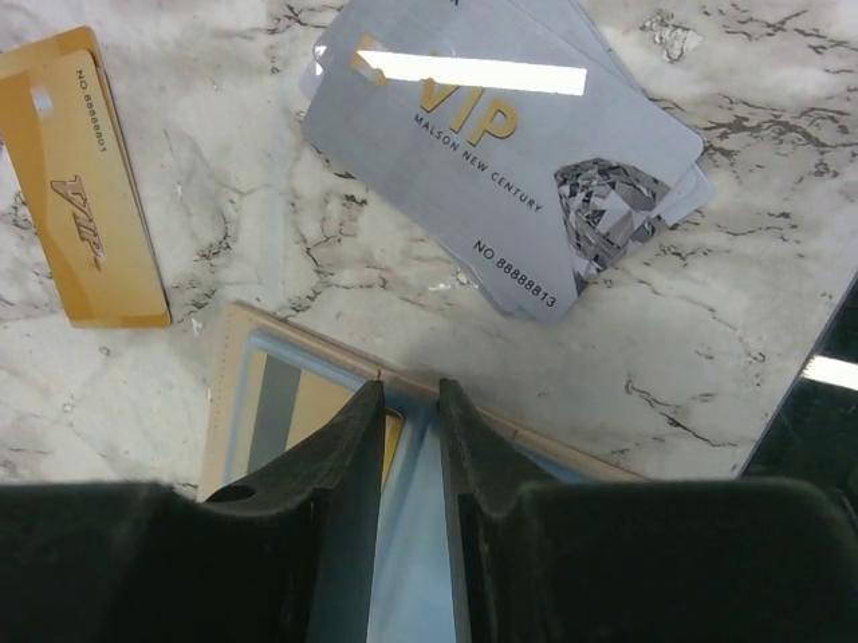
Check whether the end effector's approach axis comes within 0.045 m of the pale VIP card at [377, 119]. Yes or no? no
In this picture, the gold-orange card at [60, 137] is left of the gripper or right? left
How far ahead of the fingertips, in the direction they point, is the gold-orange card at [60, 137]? Estimated 81 mm.
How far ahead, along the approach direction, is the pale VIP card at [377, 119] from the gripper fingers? 47 mm.
